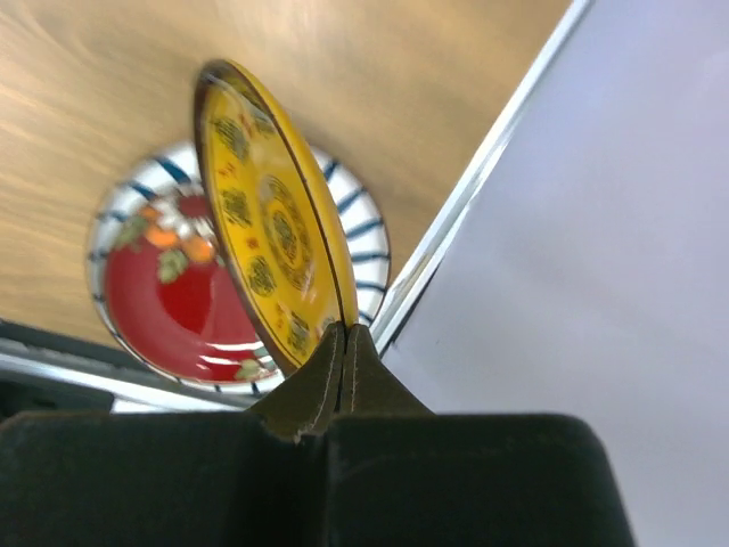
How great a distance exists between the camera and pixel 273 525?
0.049 metres

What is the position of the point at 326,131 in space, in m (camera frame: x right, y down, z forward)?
(-0.027, -0.096, 0.297)

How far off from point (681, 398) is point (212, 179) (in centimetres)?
24.7

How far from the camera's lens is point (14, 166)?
0.258 metres

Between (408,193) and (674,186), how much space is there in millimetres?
167

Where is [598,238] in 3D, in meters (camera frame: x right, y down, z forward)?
(0.147, -0.024, 0.284)

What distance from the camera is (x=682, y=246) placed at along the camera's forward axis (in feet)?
0.782

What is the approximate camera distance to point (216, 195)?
20.6 centimetres

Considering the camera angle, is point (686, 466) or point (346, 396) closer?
point (346, 396)

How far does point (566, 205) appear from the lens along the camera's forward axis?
12.34 inches

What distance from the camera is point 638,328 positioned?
24.5 centimetres

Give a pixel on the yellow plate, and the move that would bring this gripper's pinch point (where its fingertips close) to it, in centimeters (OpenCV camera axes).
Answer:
(269, 215), offset (-3.6, -4.5, 4.3)

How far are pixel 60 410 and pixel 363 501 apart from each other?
1.282ft

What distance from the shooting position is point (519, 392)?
29.7 centimetres

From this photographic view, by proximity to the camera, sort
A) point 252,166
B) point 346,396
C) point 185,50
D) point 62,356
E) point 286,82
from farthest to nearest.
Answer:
point 62,356 → point 286,82 → point 185,50 → point 252,166 → point 346,396

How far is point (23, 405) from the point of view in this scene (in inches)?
12.74

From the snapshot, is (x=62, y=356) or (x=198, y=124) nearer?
(x=198, y=124)

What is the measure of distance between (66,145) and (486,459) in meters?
0.308
